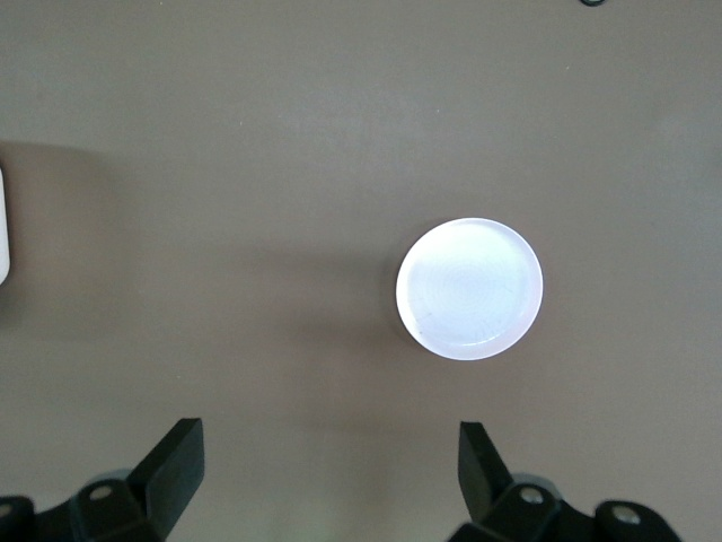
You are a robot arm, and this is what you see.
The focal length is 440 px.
What's the distance from my viewpoint to the pink plate at [469, 289]? Answer: Around 56.6 cm.
What's the distance from my viewpoint to the point at [704, 204]? Answer: Around 54.1 cm.
What's the distance from my viewpoint to the point at [516, 437]? Answer: Around 60.9 cm.
What's the distance from my viewpoint to the point at [408, 78]? Answer: Around 52.0 cm.
What's the distance from my viewpoint to the point at [61, 210]? Answer: Around 56.0 cm.
